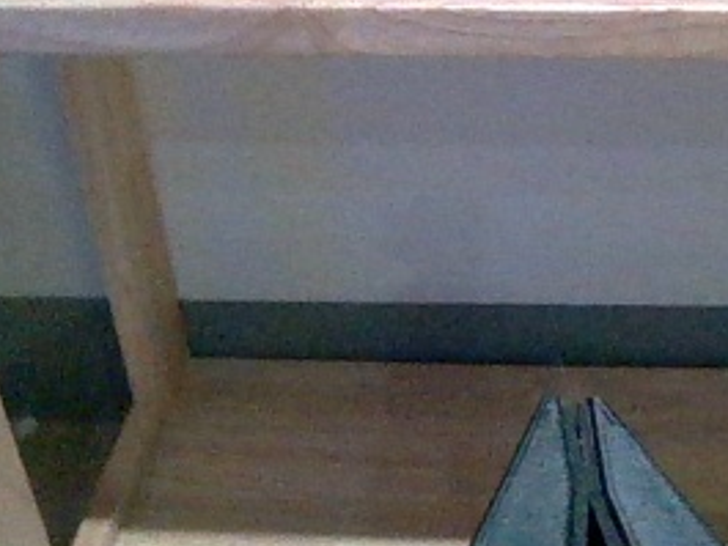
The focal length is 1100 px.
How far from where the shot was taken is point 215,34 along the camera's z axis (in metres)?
0.331

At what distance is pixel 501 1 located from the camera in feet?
1.031

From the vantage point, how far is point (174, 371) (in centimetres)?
79.5

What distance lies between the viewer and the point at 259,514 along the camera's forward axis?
71.0 cm

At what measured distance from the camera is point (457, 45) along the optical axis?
319 millimetres

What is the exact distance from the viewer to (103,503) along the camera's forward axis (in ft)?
2.332

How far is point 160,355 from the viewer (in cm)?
77.9

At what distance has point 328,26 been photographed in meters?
0.322

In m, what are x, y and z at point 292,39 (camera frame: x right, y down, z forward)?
(-0.021, -0.070, 0.327)

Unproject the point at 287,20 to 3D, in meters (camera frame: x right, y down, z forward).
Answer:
(-0.023, -0.075, 0.324)

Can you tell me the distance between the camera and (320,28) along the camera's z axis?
32.3 cm
